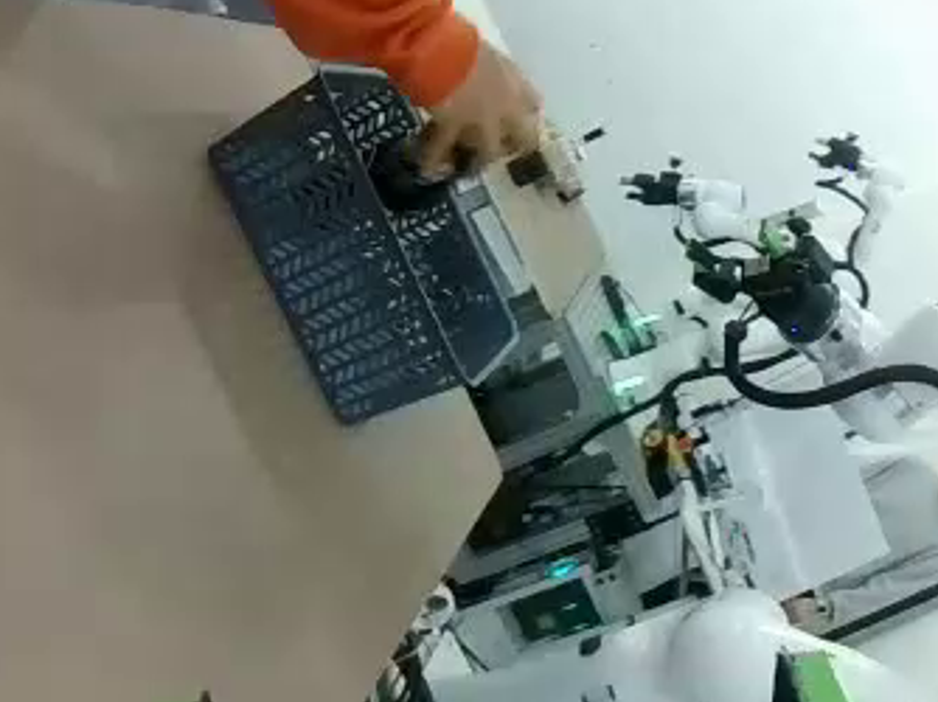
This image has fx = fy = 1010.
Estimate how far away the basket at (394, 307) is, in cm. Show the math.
Actual span ≈ 28.0 cm
Opposite edges: (290, 94), (437, 391)
Span in pixels = √((437 - 290)² + (391 - 94)²) = 331 px
Depth = focal length × actual span / span in pixels = 1010 × 28.0 / 331 = 85.4 cm
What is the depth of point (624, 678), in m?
1.000
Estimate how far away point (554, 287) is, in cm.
252.6
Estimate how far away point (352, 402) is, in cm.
88.1
